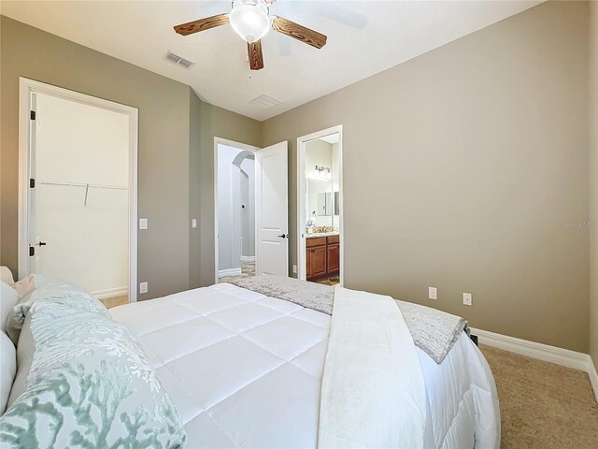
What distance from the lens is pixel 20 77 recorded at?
2.22 metres

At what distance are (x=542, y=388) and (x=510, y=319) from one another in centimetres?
61

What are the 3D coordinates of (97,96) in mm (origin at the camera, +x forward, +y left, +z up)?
(2592, 2038, 1291)

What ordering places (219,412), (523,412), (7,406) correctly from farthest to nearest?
(523,412)
(219,412)
(7,406)

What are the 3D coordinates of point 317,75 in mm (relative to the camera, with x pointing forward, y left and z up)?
(3023, -215, 1760)

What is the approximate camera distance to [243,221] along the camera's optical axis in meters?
6.78

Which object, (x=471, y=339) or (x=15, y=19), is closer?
(x=471, y=339)

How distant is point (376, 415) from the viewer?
0.68 metres

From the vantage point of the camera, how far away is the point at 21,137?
2215 mm

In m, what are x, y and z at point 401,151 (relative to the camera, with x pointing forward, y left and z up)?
(2.84, -1.14, 0.81)

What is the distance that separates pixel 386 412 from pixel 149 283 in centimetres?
295

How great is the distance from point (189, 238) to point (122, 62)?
2.06 m

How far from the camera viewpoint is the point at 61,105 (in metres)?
3.43

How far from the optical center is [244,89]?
333 cm

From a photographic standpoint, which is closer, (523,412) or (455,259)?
(523,412)

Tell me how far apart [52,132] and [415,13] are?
4.45 m

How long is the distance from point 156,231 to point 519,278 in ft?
11.9

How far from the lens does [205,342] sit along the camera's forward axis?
106 cm

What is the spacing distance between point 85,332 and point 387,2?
2716 mm

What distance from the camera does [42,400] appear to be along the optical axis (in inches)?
16.4

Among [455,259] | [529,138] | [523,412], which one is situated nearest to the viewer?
[523,412]

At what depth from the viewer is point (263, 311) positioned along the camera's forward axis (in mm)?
1407
